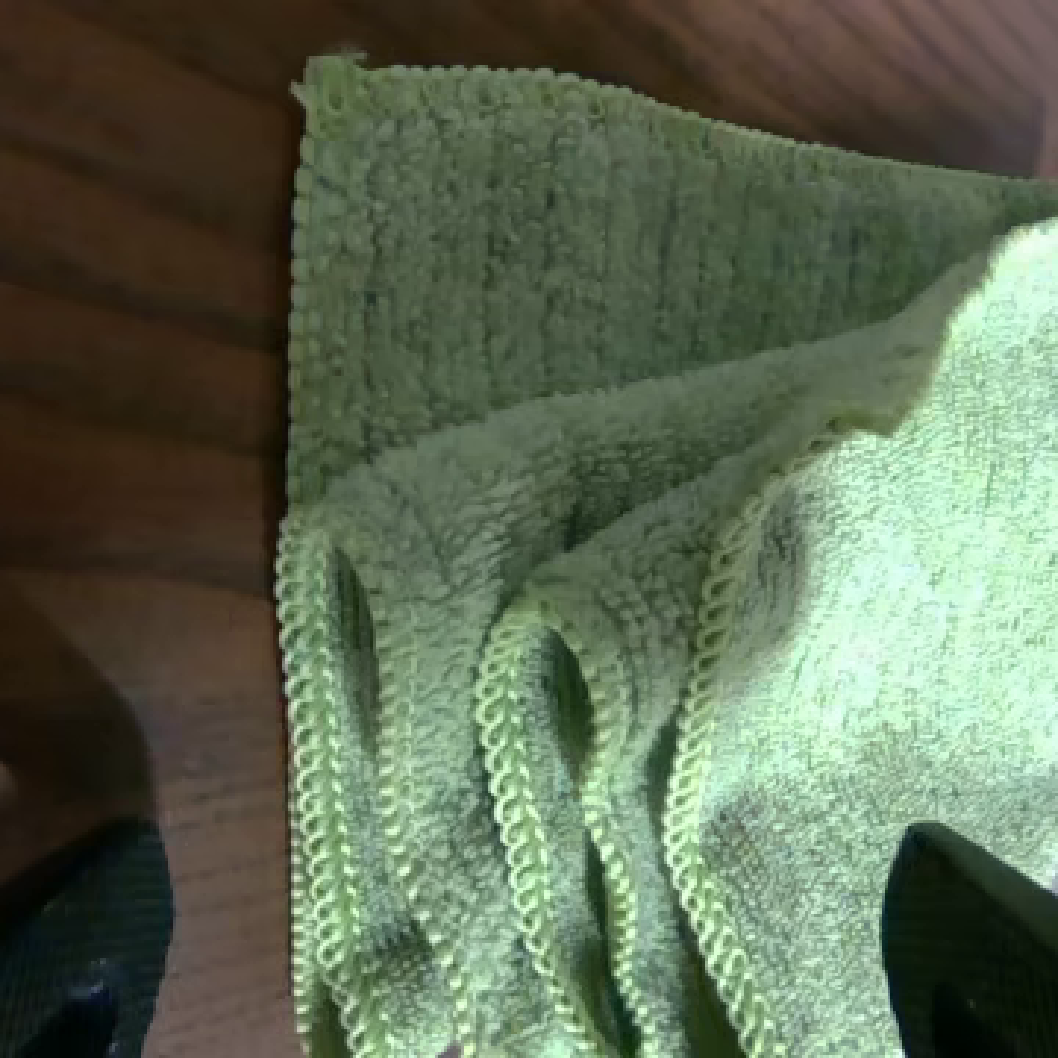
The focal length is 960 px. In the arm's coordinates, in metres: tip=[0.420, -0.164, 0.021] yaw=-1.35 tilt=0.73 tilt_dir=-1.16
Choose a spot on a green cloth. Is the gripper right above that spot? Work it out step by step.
Green cloth: pixel (724, 368)
Going straight down, the gripper lands at: (499, 860)
Offset right in the picture ≈ 0.045 m
Offset up in the picture ≈ 0.043 m
Picture right, in the arm's axes = (cos(yaw), sin(yaw)) = (cos(-1.35), sin(-1.35)) = (0.219, -0.976)
Picture up, in the arm's axes = (-sin(yaw), cos(yaw)) = (0.976, 0.219)
Move = offset right · picture right + offset up · picture up = 0.045 · (0.219, -0.976) + 0.043 · (0.976, 0.219) = (0.052, -0.035) m
New position = tip + move = (0.420, -0.164) + (0.052, -0.035) = (0.472, -0.199) m
Length of the move = √(0.052² + (-0.035)²) = 0.063 m
Lined up (within 0.02 m)? 0.063 ≥ 0.02, so no
